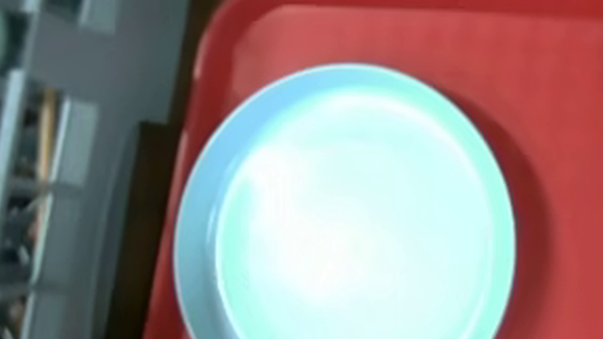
If you measured straight from the surface at <423, 147> to the surface at <95, 120> with a ruler, what would you get? Use inches. Reply in plain English.
=> About 6.9 in apart.
Is the surface at <55, 262> nearer the camera than the surface at <541, 239> is?
=> no
Compute the norm of the vector from the surface at <55, 262> to the surface at <541, 239>. Use inches. Reply in plain English.
=> Somewhere around 9.7 in.
From the camera, how far is the surface at <423, 147>? Use inches. Reply in plain English.
=> Roughly 13.5 in from the viewpoint.
What is the depth value of the surface at <172, 279>? Use inches. Reply in plain English.
=> 15.5 in from the camera.
Compute the norm of the vector from the surface at <172, 279> to the surface at <302, 51>. Use inches. Reply in plain English.
=> That's roughly 5.8 in.
Depth to the surface at <95, 120>, please. Use inches. Reply in plain English.
=> It's about 14.9 in away.
